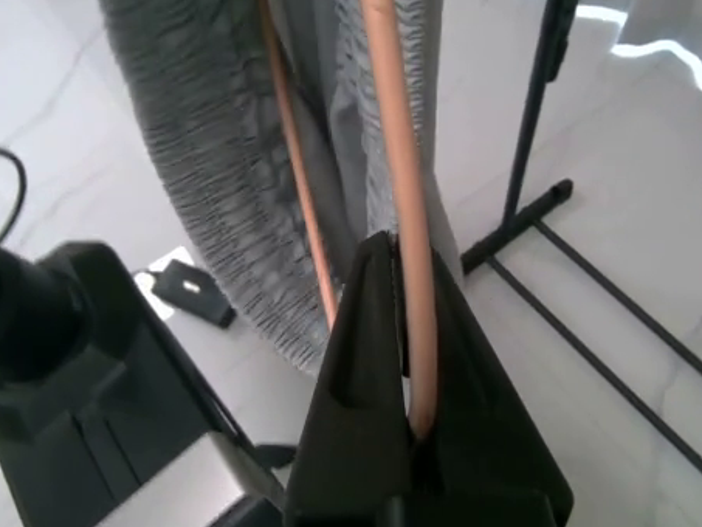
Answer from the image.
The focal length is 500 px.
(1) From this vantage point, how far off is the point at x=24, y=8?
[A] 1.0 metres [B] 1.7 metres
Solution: [B] 1.7 metres
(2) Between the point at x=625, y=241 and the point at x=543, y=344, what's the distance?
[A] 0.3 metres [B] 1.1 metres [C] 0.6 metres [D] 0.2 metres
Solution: [A] 0.3 metres
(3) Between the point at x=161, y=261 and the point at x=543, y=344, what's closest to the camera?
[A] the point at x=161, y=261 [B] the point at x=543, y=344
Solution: [B] the point at x=543, y=344
